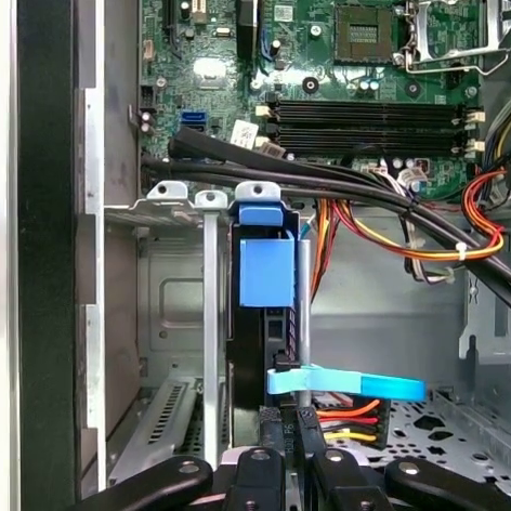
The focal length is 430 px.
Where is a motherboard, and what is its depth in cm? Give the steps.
Location: (296, 75)
Edges: (141, 95), (477, 95)
Apparent span = 477 − 141 = 336 px
Real span ≈ 24.2 cm
Depth = focal length × real span ÷ apparent span = 430 × 24.2 ÷ 336 = 31.0 cm
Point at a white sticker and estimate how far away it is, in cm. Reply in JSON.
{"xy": [245, 131], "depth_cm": 23.6}
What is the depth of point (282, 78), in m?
0.303
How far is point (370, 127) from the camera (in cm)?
30.2
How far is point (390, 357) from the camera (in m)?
0.328
